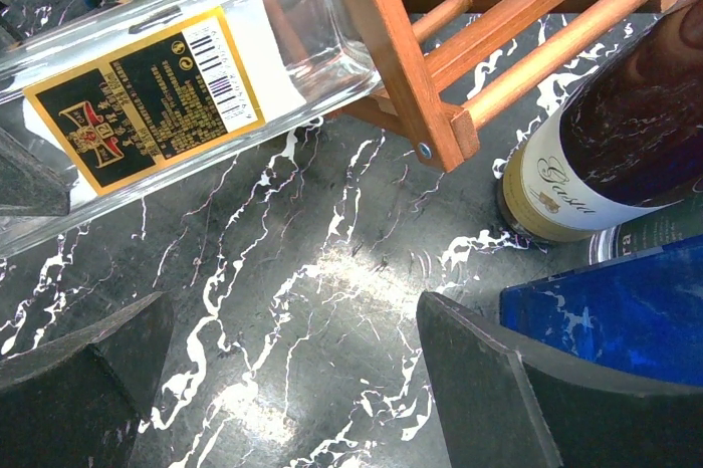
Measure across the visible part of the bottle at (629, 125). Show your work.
True size ≈ 6.7 cm
Opposite edges: (590, 79), (686, 193)
Size in pixels = √((686 − 590)² + (193 − 79)²) = 149 px
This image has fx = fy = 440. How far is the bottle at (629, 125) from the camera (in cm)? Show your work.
Depth = focal length × true size ÷ size in pixels = 440 × 6.7 ÷ 149 = 19.8 cm
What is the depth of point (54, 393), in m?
0.08
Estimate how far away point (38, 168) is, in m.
0.15
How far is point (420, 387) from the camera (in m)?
0.30
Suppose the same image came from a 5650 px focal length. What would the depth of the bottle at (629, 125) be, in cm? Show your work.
Depth = focal length × true size ÷ size in pixels = 5650 × 6.7 ÷ 149 = 254.1 cm
